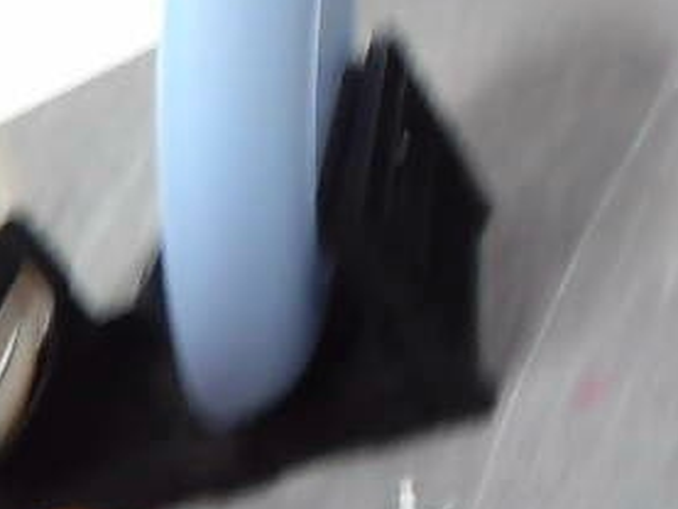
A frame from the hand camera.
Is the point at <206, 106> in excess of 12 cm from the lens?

yes

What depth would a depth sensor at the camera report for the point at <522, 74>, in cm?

47.9 cm

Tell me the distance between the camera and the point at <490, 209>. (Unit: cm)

40.2 cm

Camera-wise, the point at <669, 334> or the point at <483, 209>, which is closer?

the point at <669, 334>

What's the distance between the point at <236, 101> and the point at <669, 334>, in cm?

14.2 cm

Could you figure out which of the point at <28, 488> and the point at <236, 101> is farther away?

the point at <28, 488>

